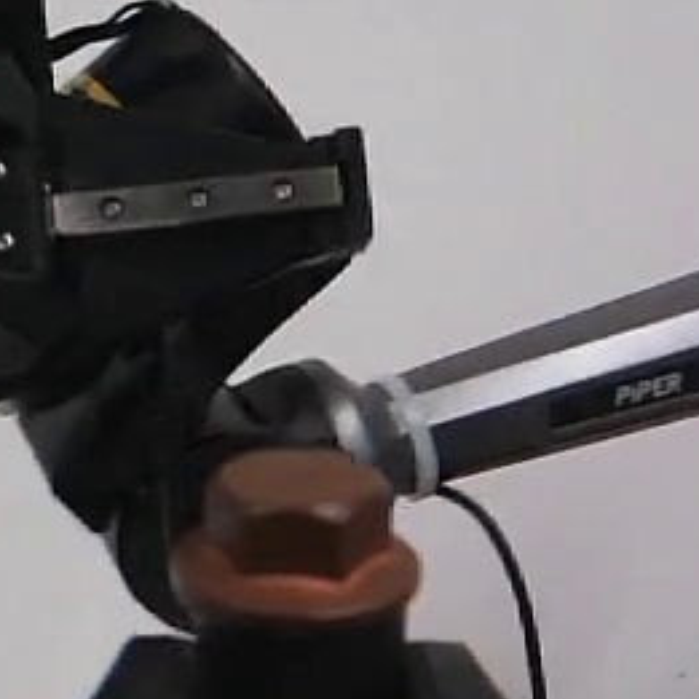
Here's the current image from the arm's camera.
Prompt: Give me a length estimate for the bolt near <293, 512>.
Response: Approx. 1.5 centimetres.

